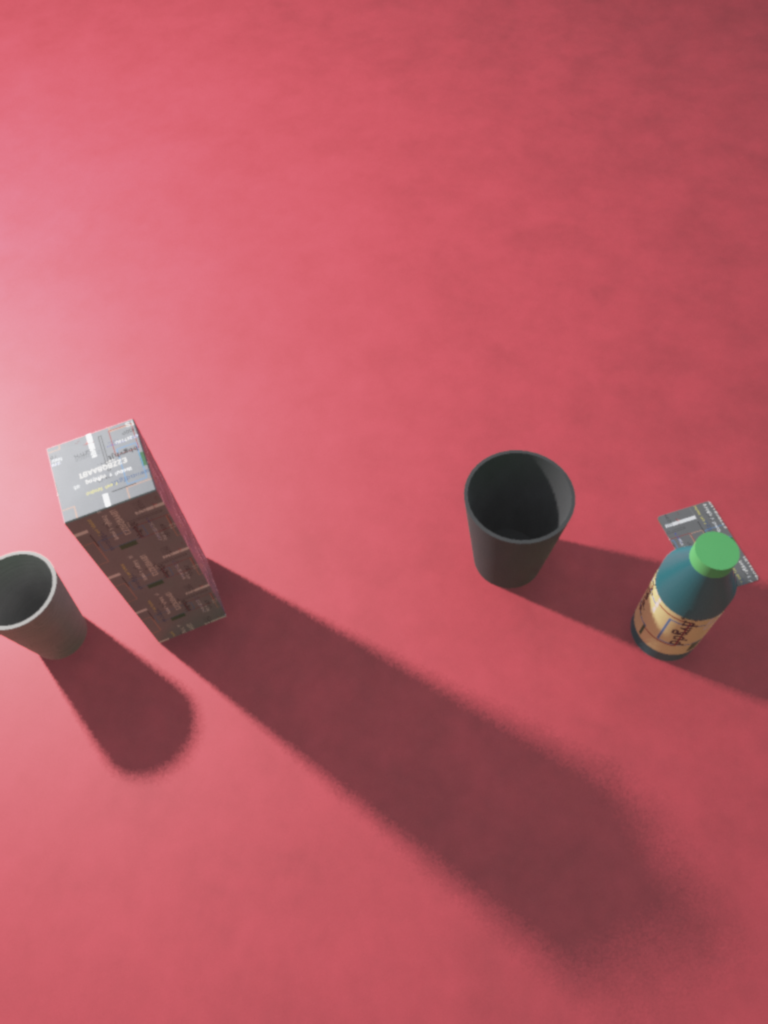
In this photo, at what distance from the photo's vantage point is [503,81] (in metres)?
1.089

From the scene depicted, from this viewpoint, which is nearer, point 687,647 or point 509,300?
point 687,647

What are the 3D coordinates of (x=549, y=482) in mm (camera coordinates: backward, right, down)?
(-644, 137, -24)

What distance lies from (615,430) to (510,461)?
0.603ft

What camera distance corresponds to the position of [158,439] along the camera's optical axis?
79.4 cm

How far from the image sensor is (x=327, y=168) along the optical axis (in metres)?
1.008

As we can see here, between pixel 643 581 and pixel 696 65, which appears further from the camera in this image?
pixel 696 65

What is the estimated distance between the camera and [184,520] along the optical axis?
63.8 cm

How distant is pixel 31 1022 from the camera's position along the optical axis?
539 millimetres

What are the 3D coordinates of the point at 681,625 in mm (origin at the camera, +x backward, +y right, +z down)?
(-588, 225, 86)

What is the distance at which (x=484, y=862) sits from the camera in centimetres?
57.7

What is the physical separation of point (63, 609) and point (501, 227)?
2.147ft

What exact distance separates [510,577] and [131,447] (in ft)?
1.067

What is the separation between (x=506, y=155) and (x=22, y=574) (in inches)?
30.46

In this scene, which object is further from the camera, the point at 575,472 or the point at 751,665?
the point at 575,472

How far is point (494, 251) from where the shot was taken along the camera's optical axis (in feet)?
2.996

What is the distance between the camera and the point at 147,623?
0.644 meters
